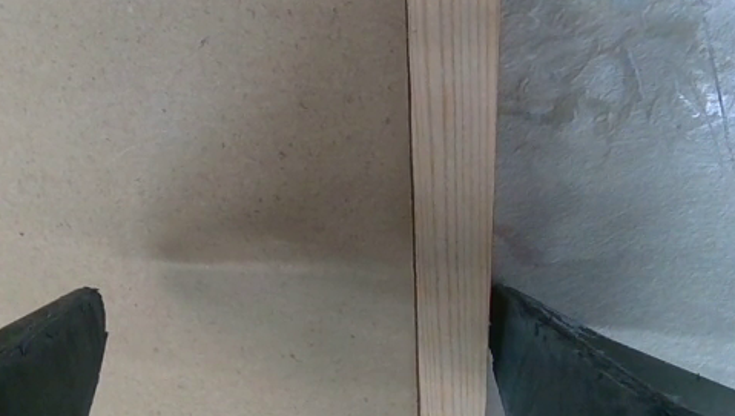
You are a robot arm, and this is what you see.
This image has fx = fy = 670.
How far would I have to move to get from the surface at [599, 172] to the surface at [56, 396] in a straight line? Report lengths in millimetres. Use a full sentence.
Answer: Measured point to point, the surface at [599, 172] and the surface at [56, 396] are 110 millimetres apart.
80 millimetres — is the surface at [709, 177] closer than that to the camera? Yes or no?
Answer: no
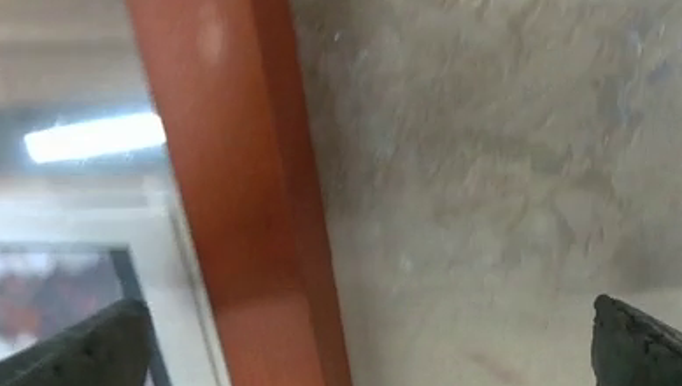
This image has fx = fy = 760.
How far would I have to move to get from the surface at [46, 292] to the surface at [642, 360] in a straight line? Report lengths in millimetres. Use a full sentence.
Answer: Measured point to point, the surface at [46, 292] and the surface at [642, 360] are 127 millimetres apart.
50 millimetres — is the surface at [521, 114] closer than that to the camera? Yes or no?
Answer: no
